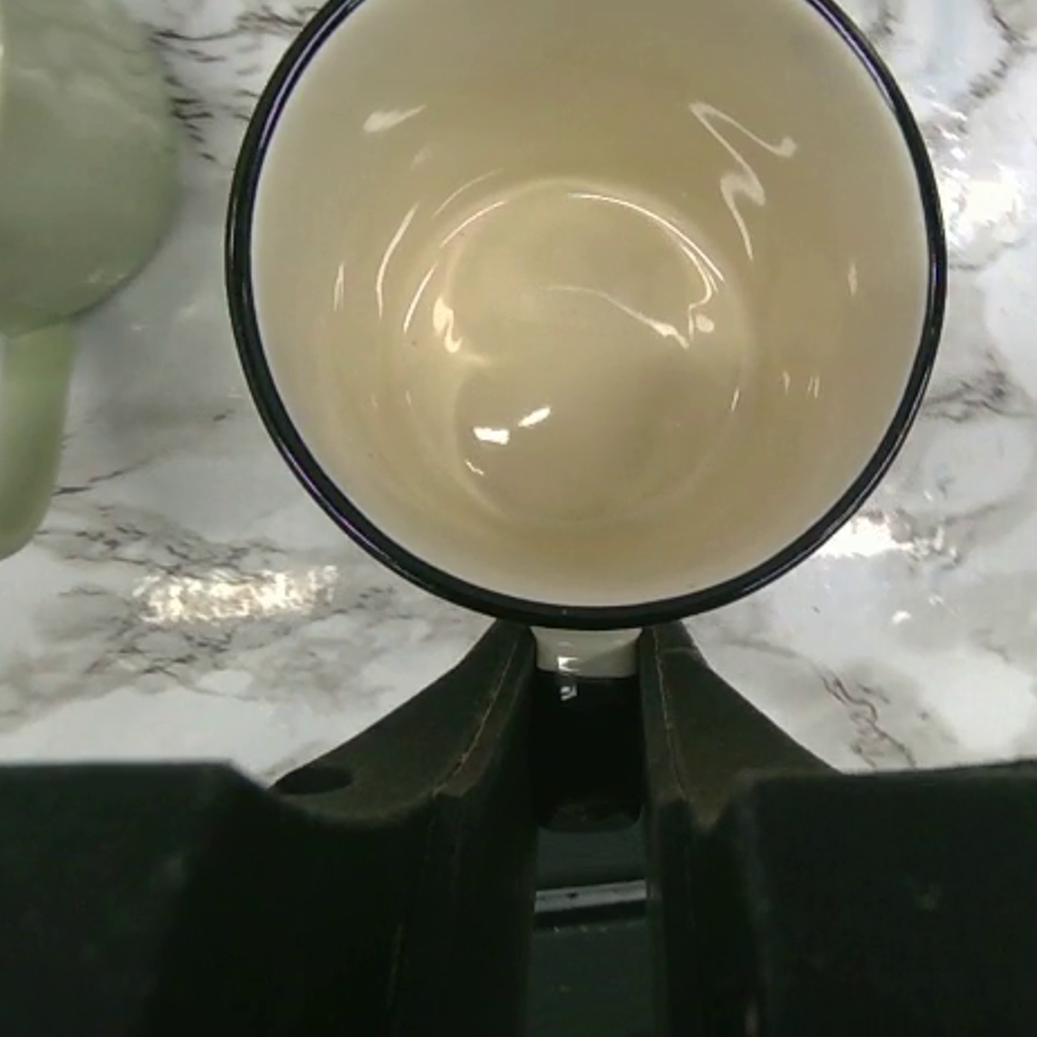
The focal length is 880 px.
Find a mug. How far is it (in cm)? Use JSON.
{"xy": [589, 241], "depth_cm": 14.1}
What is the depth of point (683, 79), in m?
0.12
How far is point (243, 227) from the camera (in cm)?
10.2
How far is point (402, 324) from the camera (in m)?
0.14
